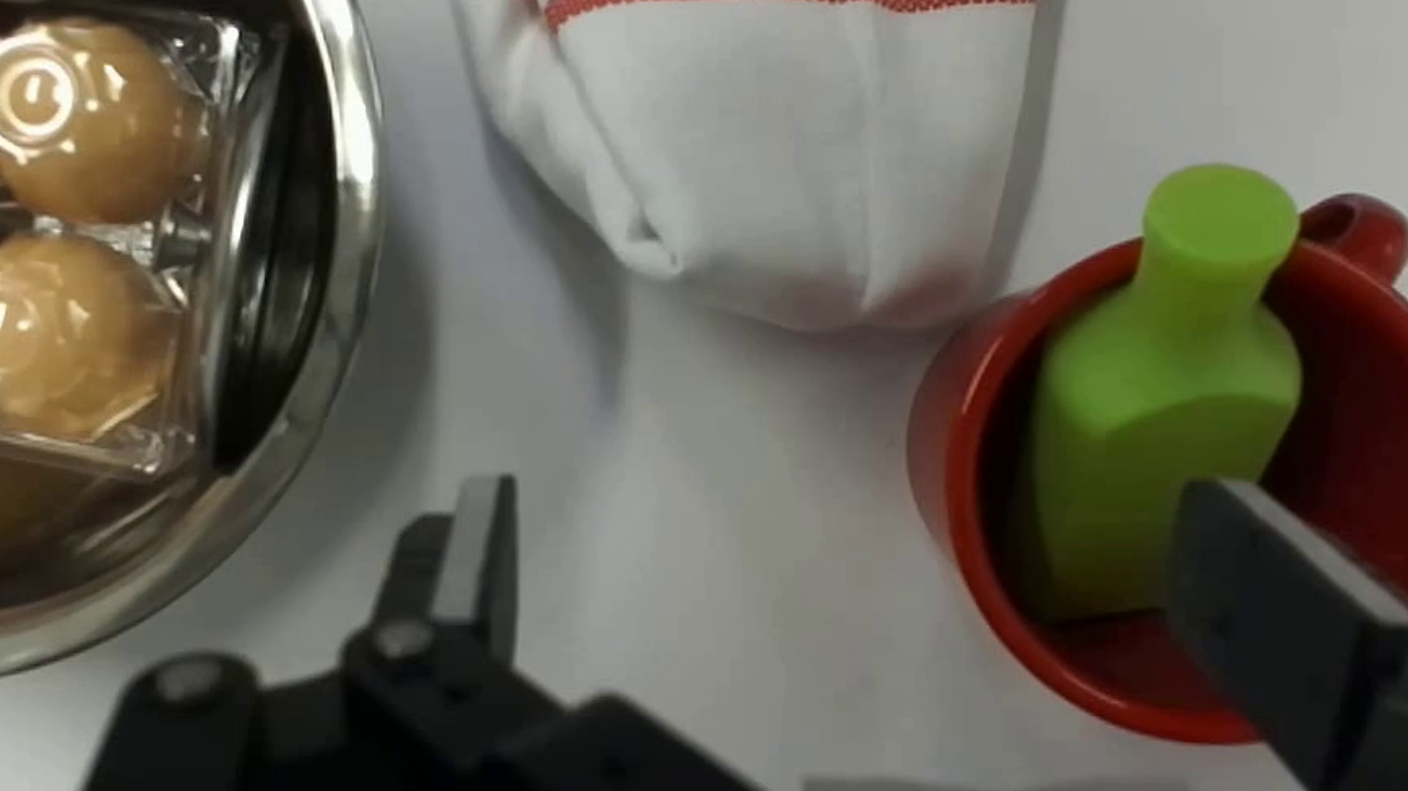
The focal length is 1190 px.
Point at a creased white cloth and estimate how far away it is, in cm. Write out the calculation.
Location: (777, 101)
Edge pixels: (473, 69), (1036, 69)
Span in pixels = 1036 - 473 = 563 px
Physical span ~ 12.8 cm
Distance = focal length * physical span / span in pixels = 1190 * 12.8 / 563 = 27.1 cm
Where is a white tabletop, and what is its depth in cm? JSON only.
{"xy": [710, 556], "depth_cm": 30.0}
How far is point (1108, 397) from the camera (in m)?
0.208
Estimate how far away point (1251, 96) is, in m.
0.285
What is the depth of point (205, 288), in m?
0.244
